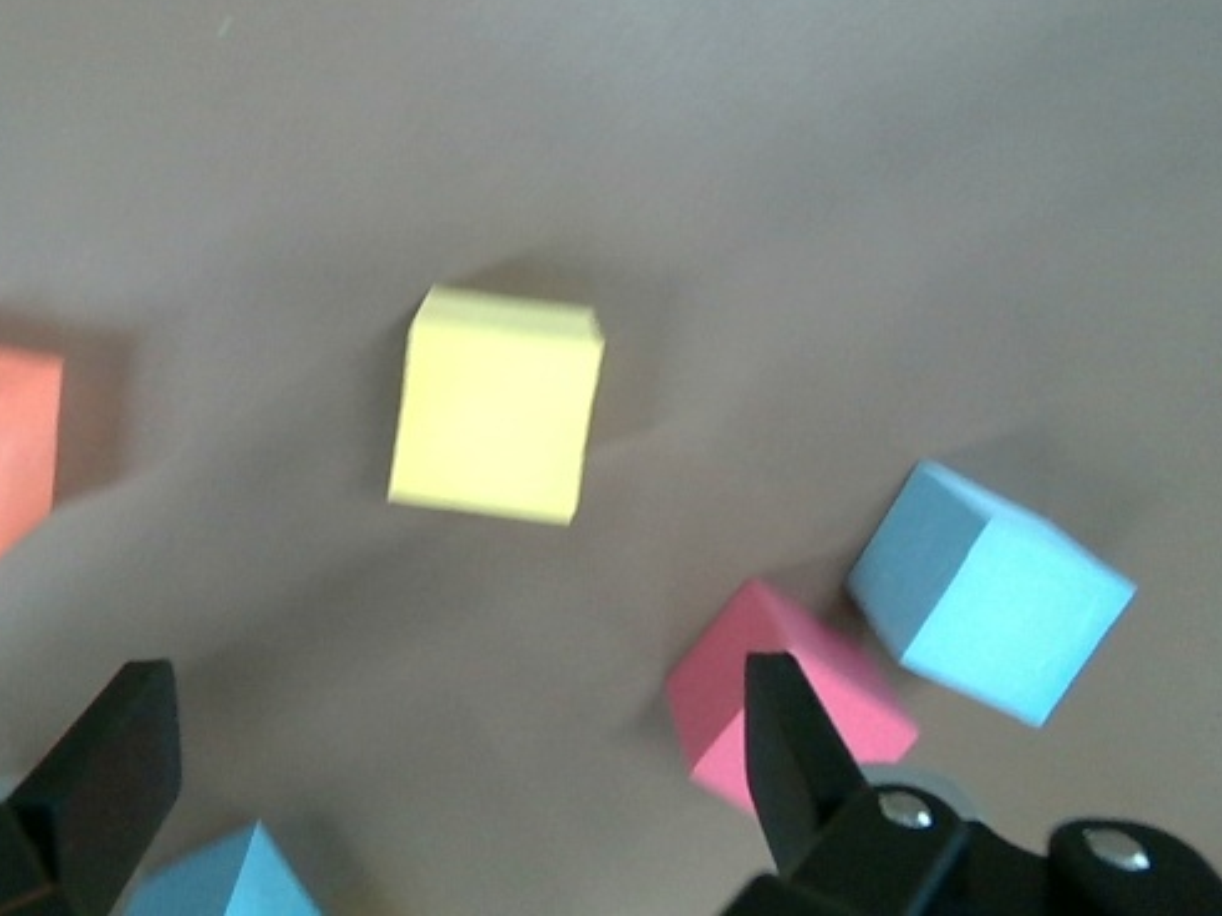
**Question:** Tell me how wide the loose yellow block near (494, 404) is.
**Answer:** 62 mm.

